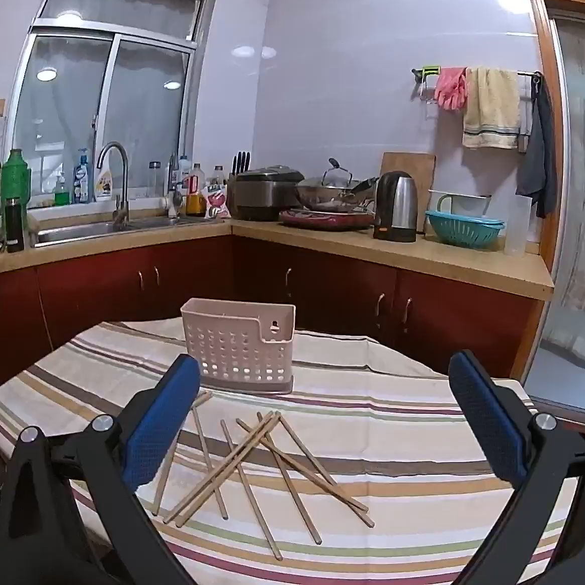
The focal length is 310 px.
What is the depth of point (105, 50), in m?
1.036
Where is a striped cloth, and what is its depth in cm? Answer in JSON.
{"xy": [384, 422], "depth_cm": 43.7}
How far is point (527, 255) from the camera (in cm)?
94.4
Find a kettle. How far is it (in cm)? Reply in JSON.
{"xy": [395, 202], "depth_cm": 94.5}
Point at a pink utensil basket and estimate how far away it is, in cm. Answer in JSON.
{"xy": [241, 345], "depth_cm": 46.5}
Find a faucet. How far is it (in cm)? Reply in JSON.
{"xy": [121, 204], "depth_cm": 117.0}
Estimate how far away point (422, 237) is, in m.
1.125
